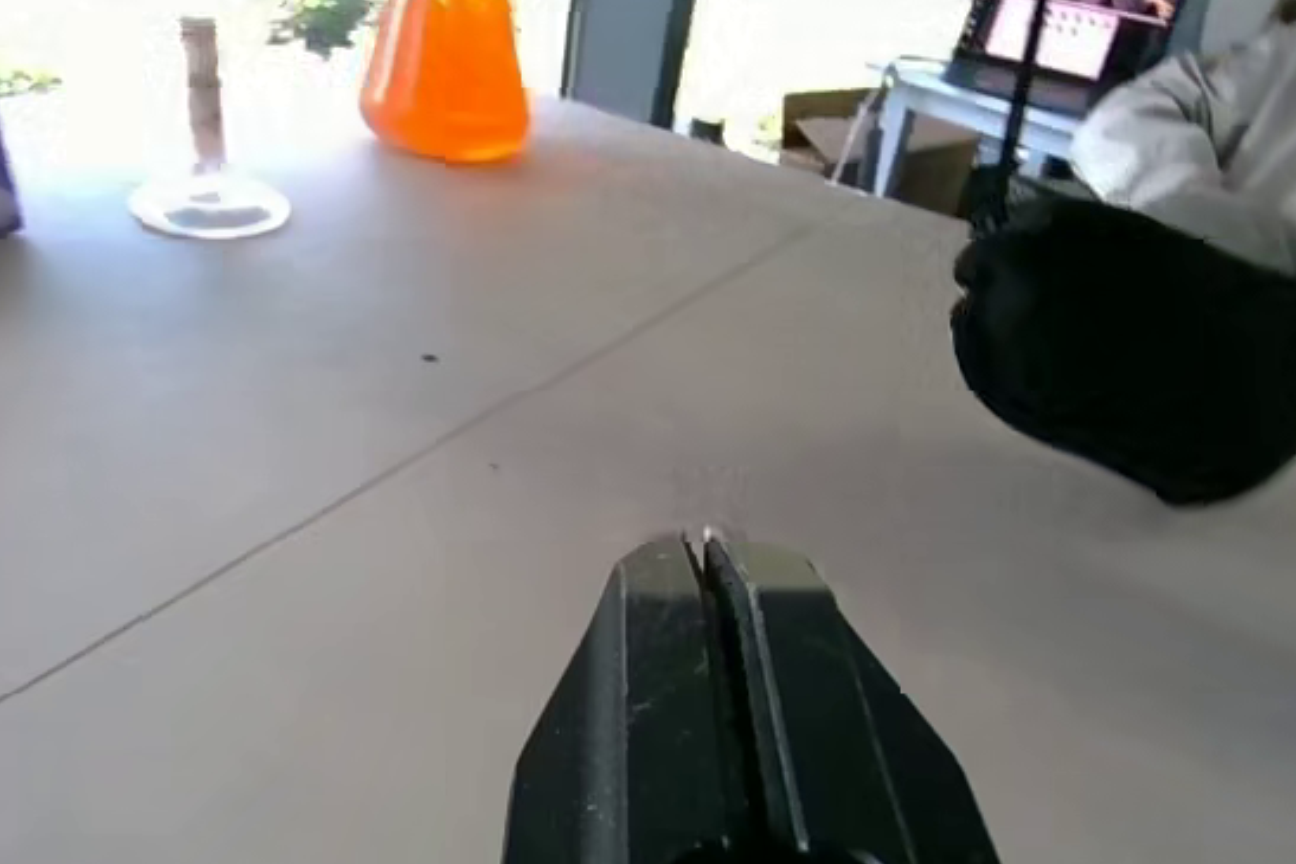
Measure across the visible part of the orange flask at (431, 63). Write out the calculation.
Real span ~ 8.4 cm
Opposite edges: (370, 63), (517, 63)
Span in pixels = 517 - 370 = 147 px
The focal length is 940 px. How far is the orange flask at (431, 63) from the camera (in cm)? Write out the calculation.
Depth = focal length * real span / span in pixels = 940 * 8.4 / 147 = 53.7 cm
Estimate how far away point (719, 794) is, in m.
0.060
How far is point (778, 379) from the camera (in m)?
0.373
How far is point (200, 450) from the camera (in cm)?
27.4
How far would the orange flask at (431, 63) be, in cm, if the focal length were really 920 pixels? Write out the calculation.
Depth = focal length * real span / span in pixels = 920 * 8.4 / 147 = 52.6 cm
